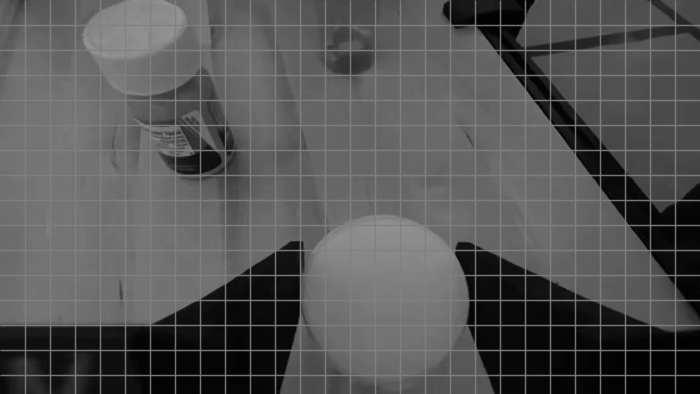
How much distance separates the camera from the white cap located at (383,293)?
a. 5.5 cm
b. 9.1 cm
b. 9.1 cm
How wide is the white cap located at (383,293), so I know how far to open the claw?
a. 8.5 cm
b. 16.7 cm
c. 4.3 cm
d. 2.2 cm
c. 4.3 cm
